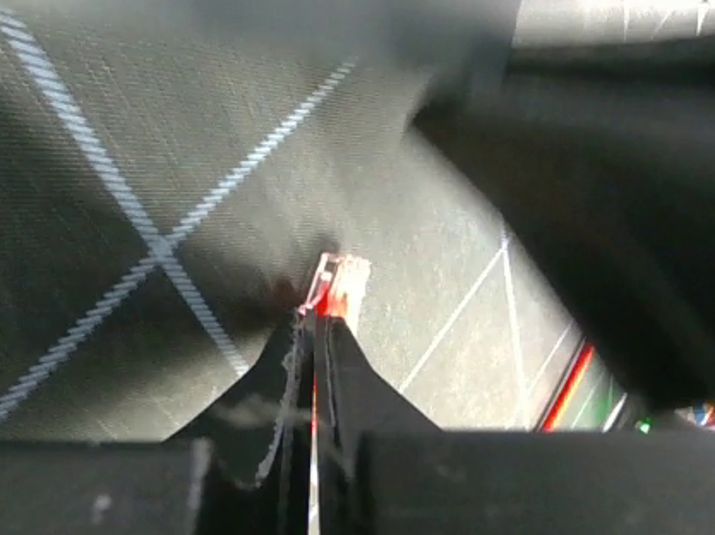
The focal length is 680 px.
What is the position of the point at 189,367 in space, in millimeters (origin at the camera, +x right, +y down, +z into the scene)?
(-33, 20, 133)

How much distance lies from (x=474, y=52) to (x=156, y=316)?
0.11 metres

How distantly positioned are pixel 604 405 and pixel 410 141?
1.100 ft

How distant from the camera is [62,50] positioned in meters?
0.09

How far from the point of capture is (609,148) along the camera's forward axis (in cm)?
11.4

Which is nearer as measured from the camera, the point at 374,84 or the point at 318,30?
the point at 318,30

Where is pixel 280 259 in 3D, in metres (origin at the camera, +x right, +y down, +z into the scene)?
(-0.017, -0.002, 0.143)

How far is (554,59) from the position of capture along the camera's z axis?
5.51 inches

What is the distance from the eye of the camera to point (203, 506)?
3.5cm

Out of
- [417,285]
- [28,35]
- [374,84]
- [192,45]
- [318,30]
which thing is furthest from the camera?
[417,285]

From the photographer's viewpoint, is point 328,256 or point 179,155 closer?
point 179,155

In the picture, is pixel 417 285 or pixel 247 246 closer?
pixel 247 246

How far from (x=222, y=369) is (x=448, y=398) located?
0.406 feet

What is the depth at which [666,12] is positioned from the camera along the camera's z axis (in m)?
0.29

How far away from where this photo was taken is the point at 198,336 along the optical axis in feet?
0.43

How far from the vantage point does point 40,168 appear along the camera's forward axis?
0.09 metres

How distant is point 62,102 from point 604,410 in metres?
0.42

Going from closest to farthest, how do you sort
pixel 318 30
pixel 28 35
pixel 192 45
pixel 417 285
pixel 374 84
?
pixel 28 35 → pixel 192 45 → pixel 318 30 → pixel 374 84 → pixel 417 285

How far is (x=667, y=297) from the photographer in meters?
0.12

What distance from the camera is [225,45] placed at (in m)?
0.11

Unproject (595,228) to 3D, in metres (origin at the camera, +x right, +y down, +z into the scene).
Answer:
(0.045, -0.007, 0.128)
